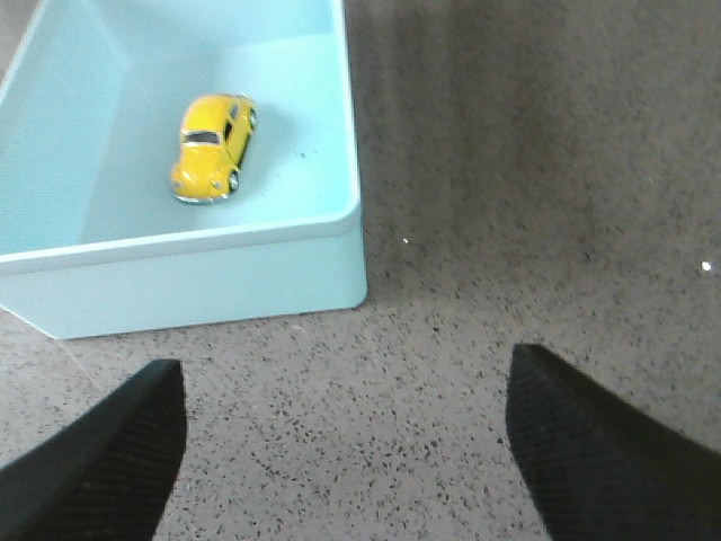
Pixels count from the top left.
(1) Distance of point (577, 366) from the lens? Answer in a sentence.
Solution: The distance from the camera to point (577, 366) is 31.8 centimetres.
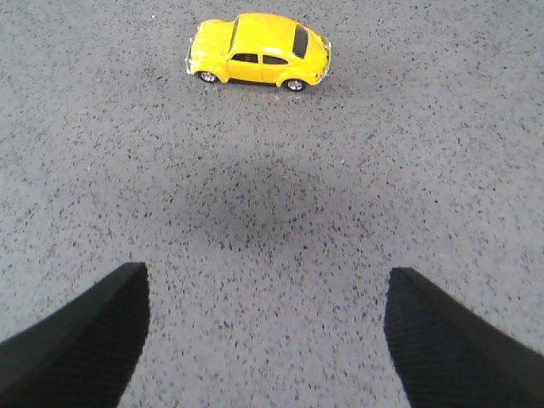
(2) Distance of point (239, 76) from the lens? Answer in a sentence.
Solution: The distance from the camera to point (239, 76) is 32.0 centimetres.
